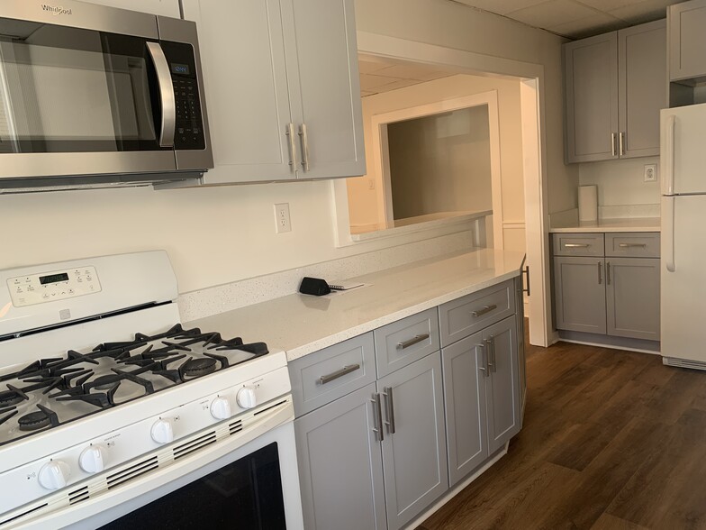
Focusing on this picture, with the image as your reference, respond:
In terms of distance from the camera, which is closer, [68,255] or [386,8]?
[68,255]

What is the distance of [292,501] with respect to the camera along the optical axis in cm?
147

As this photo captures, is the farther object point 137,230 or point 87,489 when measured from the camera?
point 137,230

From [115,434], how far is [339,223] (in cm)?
155

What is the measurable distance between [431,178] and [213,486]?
5.49m

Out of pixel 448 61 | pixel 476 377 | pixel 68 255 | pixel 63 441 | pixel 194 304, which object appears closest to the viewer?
pixel 63 441

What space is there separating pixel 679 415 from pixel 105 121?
305 cm

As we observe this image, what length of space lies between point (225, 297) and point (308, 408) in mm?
649

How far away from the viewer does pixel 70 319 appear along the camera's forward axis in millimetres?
1549

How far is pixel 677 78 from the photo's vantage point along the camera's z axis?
3381mm

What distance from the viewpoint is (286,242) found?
7.52ft

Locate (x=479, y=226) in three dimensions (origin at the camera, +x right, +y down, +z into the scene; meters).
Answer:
(0.80, -0.24, 3.38)

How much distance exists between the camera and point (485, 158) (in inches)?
226

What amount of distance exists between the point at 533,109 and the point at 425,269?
1.94 m

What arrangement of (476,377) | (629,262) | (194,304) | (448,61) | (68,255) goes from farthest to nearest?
(629,262) → (448,61) → (476,377) → (194,304) → (68,255)

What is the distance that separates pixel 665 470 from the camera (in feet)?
7.80

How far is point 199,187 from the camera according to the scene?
1979mm

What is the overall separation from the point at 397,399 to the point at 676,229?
243 cm

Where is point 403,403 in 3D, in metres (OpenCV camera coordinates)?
(0.18, 0.50, 1.93)

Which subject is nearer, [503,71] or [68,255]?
[68,255]

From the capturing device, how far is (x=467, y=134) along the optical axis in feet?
19.3

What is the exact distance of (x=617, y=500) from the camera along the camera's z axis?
2.20 meters

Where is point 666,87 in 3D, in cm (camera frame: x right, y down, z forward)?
(205, -116, 348)
